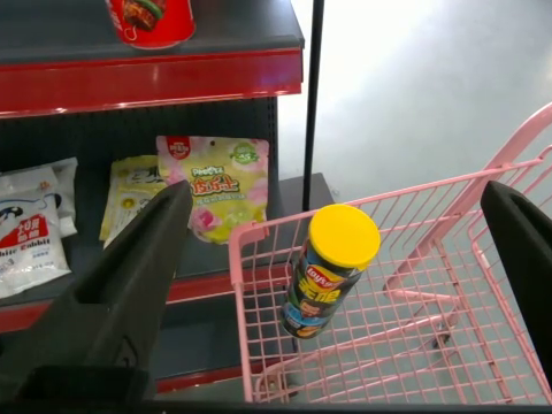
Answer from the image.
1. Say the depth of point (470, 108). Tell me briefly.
About 65.6 inches from the camera.
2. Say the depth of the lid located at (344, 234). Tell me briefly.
About 13.4 inches from the camera.
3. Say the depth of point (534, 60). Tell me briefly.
About 73.3 inches from the camera.
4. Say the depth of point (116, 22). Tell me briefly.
About 11.9 inches from the camera.
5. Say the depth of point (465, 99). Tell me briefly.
About 67.0 inches from the camera.
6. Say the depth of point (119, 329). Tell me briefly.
About 3.0 inches from the camera.
